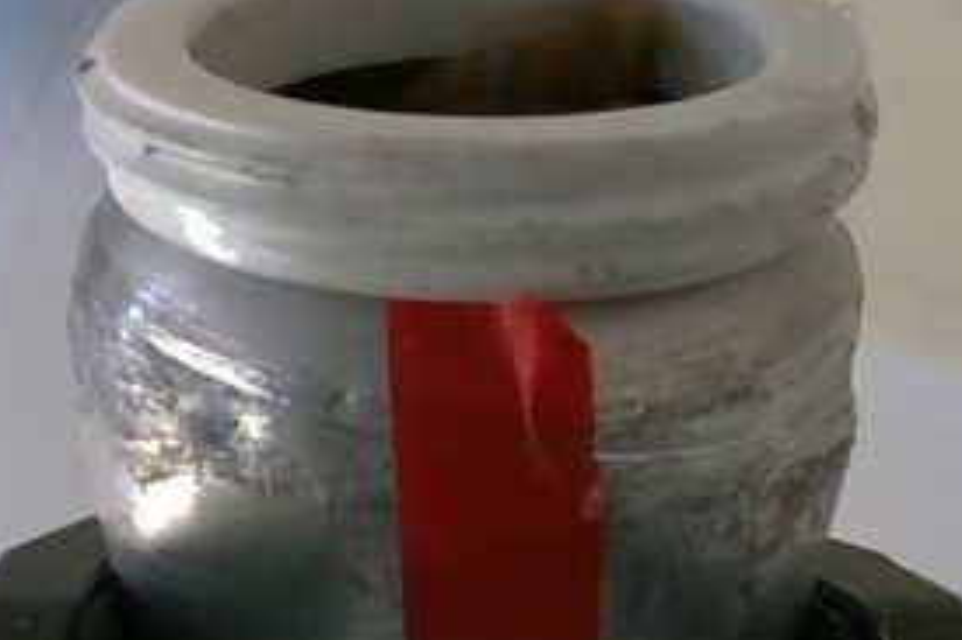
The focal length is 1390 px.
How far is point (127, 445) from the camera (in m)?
0.075
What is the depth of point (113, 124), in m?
0.068
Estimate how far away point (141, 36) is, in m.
0.074
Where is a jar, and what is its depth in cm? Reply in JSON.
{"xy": [467, 407], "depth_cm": 6.4}
